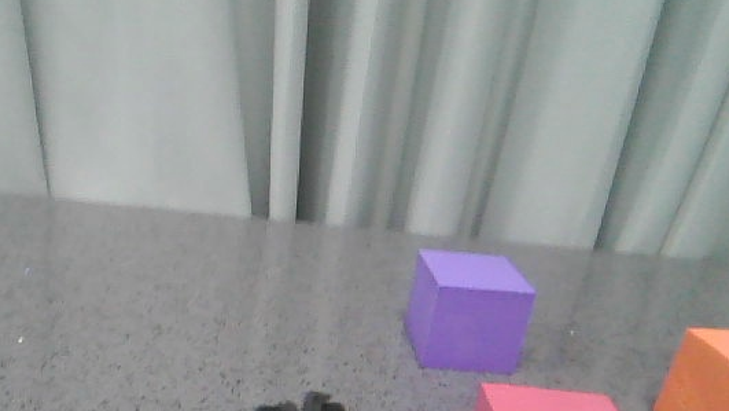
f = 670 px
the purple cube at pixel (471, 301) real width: 3 in.
